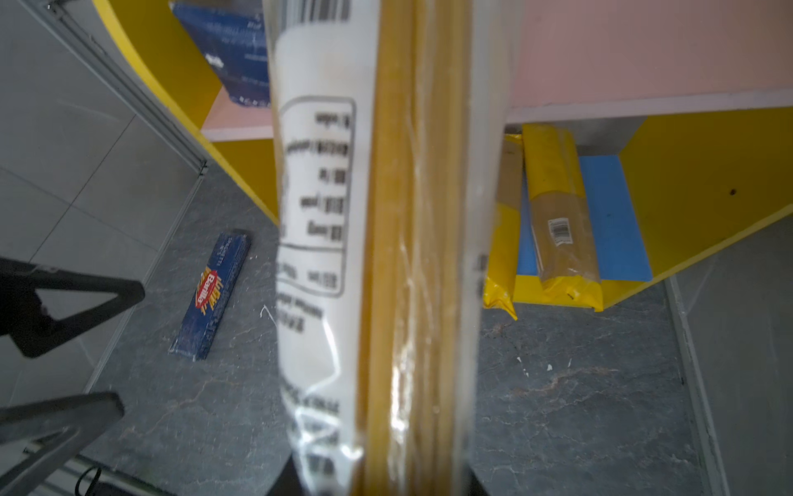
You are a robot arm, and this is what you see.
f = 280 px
Is the claim 'the red logo located at (207, 292) is not on the left side of the photo' correct?
Answer:
No
From which side should air be blown at the long blue Barilla spaghetti box located at (191, 345) to move it away from the photo's middle, left or right?
Answer:
Right
Turn this picture through a half turn: is the red logo located at (207, 292) then on the right or left of it?
Answer:
Right
